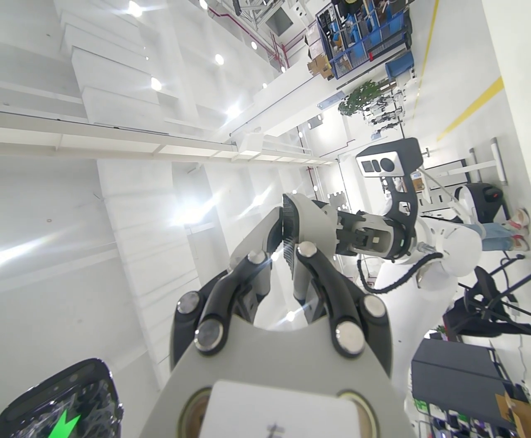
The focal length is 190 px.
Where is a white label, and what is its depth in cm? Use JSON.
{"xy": [238, 410], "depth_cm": 4.5}
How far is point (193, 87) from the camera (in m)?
4.647
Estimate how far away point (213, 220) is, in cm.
487.3
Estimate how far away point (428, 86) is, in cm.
362.8
